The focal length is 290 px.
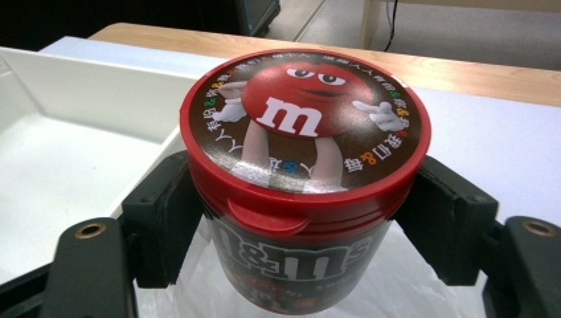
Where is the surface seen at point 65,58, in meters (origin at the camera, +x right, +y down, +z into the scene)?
(-0.207, -0.096, 0.276)

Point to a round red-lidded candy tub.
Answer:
(304, 179)

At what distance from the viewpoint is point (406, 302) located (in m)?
0.181

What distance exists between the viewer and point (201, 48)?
1.540 ft

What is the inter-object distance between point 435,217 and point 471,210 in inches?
0.42

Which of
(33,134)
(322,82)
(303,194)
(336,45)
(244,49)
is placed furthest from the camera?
(336,45)

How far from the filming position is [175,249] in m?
0.076

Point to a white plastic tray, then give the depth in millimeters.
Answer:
[73, 145], 314 millimeters

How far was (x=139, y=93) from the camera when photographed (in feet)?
0.881

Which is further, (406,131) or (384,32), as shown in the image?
(384,32)

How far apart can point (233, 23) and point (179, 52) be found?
1.130m

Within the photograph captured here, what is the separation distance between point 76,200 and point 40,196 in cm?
4.0

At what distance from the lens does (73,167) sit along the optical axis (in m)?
0.292

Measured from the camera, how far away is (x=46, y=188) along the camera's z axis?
0.908 feet

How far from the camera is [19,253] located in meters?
0.235

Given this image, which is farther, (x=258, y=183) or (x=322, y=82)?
(x=322, y=82)

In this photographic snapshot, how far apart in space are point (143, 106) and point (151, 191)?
23.7 centimetres

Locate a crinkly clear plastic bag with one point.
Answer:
[218, 292]

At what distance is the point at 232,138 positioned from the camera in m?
0.069

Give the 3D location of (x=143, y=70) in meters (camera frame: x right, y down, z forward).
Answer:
(-0.118, -0.076, 0.249)
